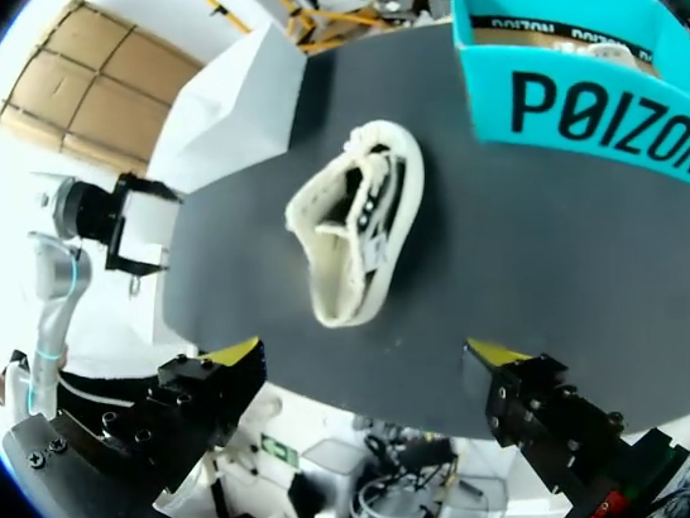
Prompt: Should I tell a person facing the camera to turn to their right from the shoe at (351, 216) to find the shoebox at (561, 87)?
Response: No.

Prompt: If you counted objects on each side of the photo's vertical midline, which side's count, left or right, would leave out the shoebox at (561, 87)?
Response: Left.

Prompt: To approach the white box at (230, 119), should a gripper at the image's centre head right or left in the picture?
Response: Left.

